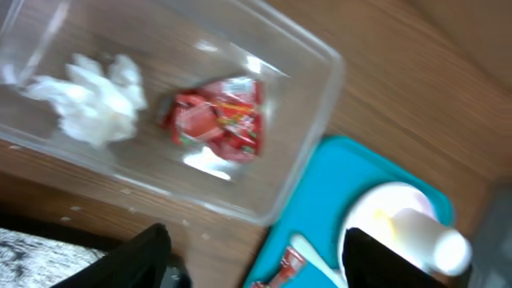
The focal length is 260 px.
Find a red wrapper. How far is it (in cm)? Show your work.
Location: (220, 120)
Edges: (165, 121), (261, 119)
Size in the image = sqrt((261 - 165)**2 + (121 - 119)**2) = 96 px
Actual size ~ 10.7 cm
Distance = focal length * actual size / size in the image = 260 * 10.7 / 96 = 29.0 cm
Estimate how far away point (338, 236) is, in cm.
39.2
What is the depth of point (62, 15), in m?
0.261
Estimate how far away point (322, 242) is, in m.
0.386
